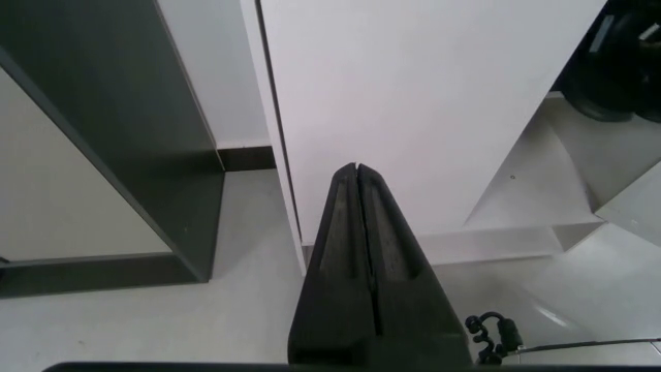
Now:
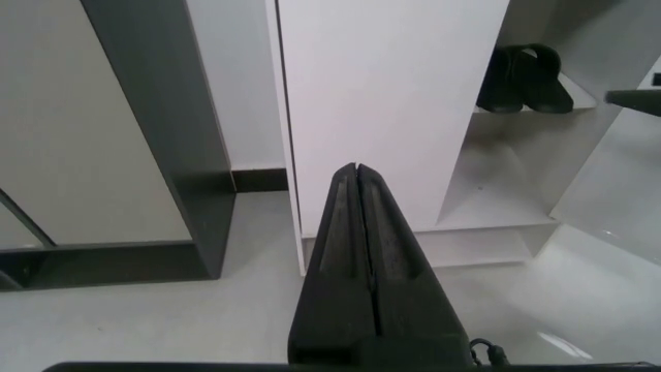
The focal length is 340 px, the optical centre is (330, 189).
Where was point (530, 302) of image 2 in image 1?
[557, 302]
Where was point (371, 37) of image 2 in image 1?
[405, 14]
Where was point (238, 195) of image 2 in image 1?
[227, 175]
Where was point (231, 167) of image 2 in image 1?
[217, 146]
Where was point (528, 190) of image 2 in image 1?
[569, 180]
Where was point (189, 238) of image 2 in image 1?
[169, 248]
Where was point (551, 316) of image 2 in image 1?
[579, 319]
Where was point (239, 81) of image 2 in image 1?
[216, 45]
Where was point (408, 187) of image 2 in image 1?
[434, 194]
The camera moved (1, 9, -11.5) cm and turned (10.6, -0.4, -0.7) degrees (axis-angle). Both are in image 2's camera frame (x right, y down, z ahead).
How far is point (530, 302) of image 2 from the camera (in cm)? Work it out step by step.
Same point in image 1: (557, 302)
Lens distortion: small
Without the rotation = (557, 302) rotated by (-10.6, 0.4, 0.7) degrees = (578, 381)
Parallax in y = 381 - 302 = 79 px
Pixels from centre = 381 - 189 = 192 px
Depth = (focal length * move down - pixels from centre * move ahead) / parallax = (340 * 9 - 192 * (-11.5)) / 79 = (3060 - (-2208)) / 79 = 5268 / 79 = 66.7 cm
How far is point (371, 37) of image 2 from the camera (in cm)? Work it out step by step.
Same point in image 1: (405, 14)
Lens distortion: small
Without the rotation = (405, 14) rotated by (-10.6, 0.4, 0.7) degrees = (404, 88)
Parallax in y = 88 - 37 = 51 px
Pixels from centre = 88 - 189 = -101 px
Depth = (focal length * move down - pixels from centre * move ahead) / parallax = (340 * 9 - (-101) * (-11.5)) / 51 = (3060 - 1161.5) / 51 = 1898.5 / 51 = 37.2 cm
